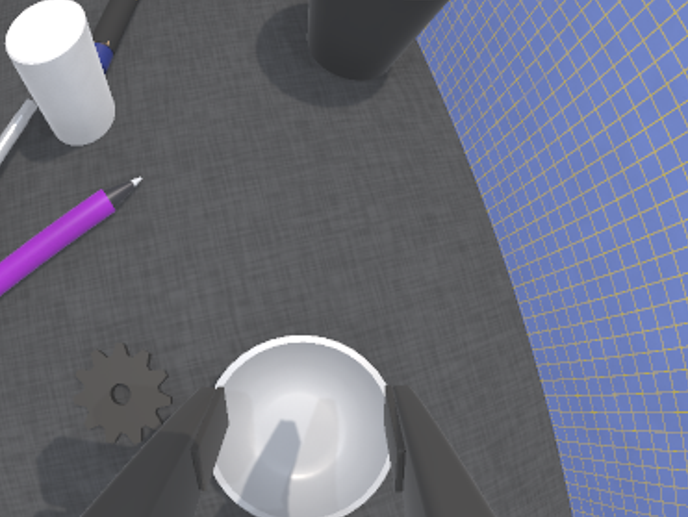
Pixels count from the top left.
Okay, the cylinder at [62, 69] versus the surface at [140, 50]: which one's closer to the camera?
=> cylinder at [62, 69]
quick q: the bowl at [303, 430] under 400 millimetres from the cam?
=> yes
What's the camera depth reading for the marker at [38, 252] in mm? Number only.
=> 193
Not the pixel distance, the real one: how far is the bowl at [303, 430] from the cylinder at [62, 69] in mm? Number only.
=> 189
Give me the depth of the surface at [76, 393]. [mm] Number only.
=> 193
